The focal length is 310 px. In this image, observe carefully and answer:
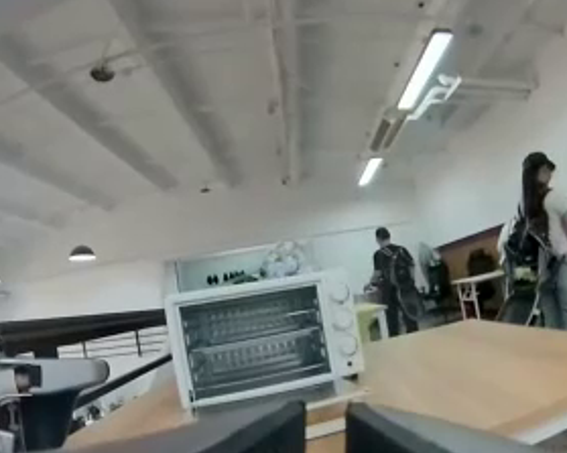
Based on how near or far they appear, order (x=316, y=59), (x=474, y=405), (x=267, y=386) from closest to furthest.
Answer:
(x=474, y=405), (x=267, y=386), (x=316, y=59)

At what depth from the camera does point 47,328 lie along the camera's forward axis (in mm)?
691

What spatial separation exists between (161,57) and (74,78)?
4.057 ft

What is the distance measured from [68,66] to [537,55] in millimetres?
5377

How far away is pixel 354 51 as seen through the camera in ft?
10.682

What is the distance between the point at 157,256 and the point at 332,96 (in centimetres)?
468.0

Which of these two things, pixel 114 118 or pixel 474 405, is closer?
pixel 474 405

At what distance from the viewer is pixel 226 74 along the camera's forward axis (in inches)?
142.73

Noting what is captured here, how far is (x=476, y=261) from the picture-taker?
4.507 meters

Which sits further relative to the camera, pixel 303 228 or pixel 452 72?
pixel 303 228

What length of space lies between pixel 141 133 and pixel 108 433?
500.4cm

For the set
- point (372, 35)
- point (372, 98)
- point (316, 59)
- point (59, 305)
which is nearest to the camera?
point (372, 35)

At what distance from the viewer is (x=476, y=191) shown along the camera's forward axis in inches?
171.09

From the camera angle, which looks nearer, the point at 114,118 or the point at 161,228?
the point at 114,118

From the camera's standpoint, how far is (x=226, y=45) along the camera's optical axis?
10.381ft

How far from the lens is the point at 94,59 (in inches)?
118.57

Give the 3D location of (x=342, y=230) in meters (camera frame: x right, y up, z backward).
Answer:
(1.221, -0.079, -6.284)

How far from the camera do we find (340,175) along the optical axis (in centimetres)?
658.6

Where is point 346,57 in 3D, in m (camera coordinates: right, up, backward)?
(0.699, 2.009, -3.366)

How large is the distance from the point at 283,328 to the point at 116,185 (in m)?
6.575

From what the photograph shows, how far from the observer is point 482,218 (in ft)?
14.067

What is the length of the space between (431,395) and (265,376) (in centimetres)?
38.6

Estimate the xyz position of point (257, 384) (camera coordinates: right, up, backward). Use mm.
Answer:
(-69, -370, -666)
